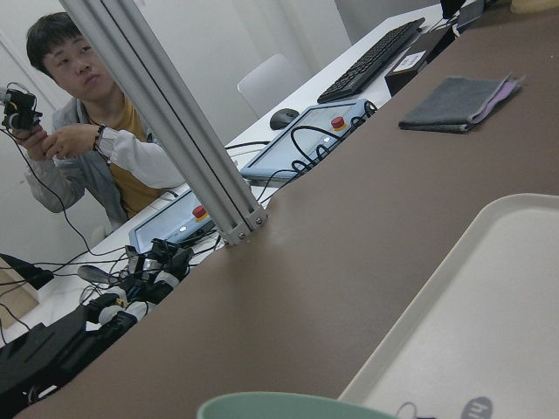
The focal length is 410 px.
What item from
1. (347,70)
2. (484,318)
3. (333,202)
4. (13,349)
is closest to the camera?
(484,318)

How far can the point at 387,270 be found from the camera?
39.7cm

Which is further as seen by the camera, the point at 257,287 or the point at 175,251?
the point at 175,251

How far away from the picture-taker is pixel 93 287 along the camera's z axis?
93.7 centimetres

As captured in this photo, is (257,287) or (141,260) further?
(141,260)

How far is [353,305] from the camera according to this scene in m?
0.382

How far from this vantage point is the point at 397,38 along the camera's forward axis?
123.7 centimetres

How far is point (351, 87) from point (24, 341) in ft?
3.036

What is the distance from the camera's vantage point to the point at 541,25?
2.183 feet

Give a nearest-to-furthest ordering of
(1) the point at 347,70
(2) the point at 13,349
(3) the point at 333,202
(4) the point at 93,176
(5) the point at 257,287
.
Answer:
(5) the point at 257,287 < (3) the point at 333,202 < (2) the point at 13,349 < (1) the point at 347,70 < (4) the point at 93,176

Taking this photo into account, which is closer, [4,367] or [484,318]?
[484,318]

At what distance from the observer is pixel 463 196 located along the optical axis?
430mm

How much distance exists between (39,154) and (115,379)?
2.603 feet

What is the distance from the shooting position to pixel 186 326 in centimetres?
47.5

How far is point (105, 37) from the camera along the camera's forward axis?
17.00 inches

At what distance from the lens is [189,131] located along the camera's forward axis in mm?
496

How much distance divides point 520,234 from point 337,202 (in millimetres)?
226

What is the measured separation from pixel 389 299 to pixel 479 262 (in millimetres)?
83

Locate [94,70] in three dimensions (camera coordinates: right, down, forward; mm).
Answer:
(-531, -407, 1164)

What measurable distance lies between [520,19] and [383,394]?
2.418 ft

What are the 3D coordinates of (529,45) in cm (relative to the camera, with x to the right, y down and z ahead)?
(38.9, -25.9, 62.9)

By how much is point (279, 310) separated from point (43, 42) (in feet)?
3.629

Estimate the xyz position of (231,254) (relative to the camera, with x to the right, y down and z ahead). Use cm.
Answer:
(-6.5, 5.8, 55.1)
